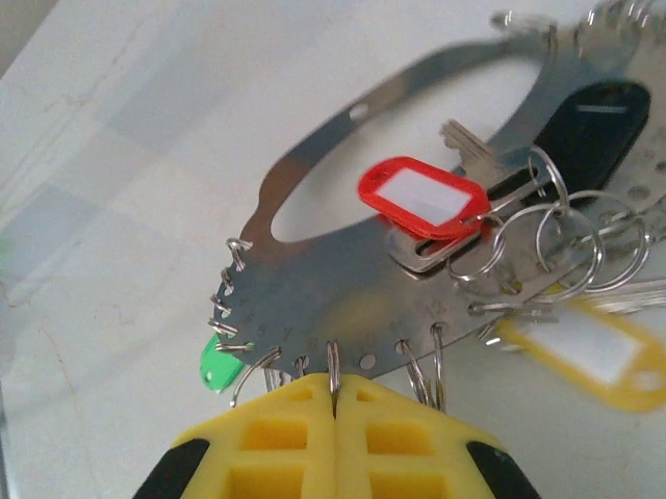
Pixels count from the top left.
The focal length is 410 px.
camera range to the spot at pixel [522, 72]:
153 mm
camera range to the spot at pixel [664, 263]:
114 mm
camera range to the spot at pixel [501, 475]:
56 mm
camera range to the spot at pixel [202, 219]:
215 mm
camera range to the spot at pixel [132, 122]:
283 mm
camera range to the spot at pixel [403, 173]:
133 mm
